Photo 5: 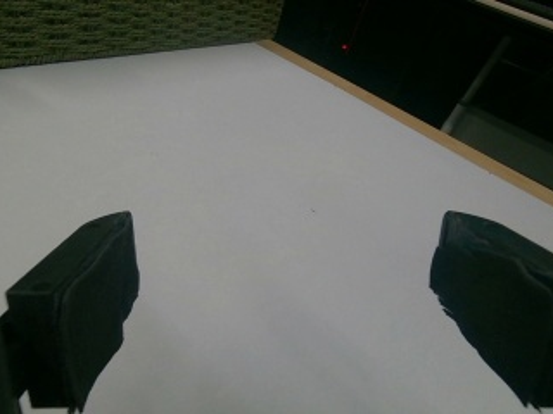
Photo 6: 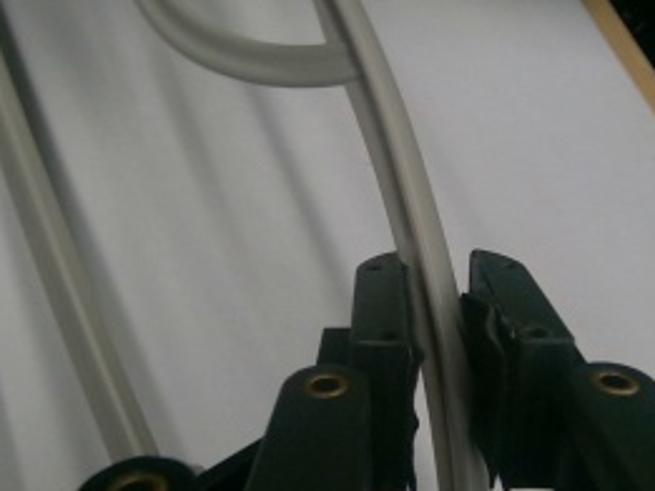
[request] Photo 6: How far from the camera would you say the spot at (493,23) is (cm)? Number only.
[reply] 36.7
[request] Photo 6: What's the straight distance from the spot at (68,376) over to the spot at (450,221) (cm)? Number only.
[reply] 17.3
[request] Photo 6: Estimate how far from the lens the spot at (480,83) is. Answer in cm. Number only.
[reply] 32.7
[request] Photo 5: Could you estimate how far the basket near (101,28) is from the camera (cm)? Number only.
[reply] 33.7
